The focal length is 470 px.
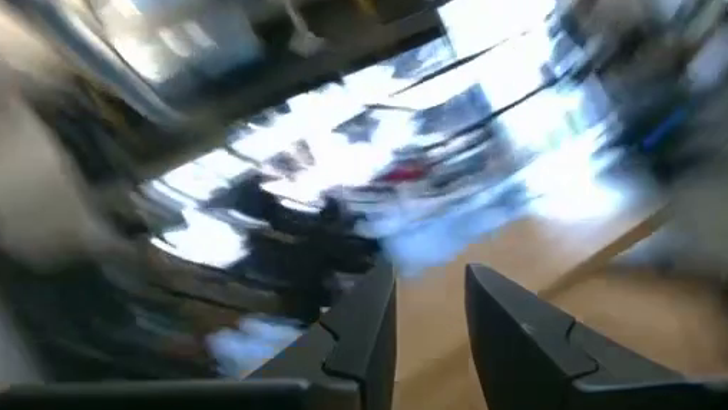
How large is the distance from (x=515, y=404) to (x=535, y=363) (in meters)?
0.012

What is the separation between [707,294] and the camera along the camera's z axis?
0.445 metres

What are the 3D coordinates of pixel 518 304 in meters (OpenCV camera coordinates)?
(0.027, 0.018, 0.081)

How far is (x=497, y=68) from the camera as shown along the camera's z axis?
3.140 metres

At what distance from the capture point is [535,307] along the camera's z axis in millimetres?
79

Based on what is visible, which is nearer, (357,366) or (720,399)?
(720,399)

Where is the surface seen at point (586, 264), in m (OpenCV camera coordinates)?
(0.167, 0.044, 0.334)

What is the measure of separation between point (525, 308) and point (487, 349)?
0.014 metres

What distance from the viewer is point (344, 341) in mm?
67

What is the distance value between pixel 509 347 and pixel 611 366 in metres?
0.020

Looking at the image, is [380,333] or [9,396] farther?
[380,333]

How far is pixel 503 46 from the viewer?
3.129m

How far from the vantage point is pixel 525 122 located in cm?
312.9

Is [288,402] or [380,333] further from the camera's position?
[380,333]

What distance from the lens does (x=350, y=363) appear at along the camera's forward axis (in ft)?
0.200

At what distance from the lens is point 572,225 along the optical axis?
0.415 metres

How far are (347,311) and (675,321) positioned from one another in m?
0.487

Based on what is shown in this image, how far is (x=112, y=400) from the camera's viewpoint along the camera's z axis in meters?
0.034

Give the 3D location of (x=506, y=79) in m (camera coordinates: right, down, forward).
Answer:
(0.991, -0.869, 3.148)

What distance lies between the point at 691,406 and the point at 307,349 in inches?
1.76

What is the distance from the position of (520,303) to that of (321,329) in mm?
36
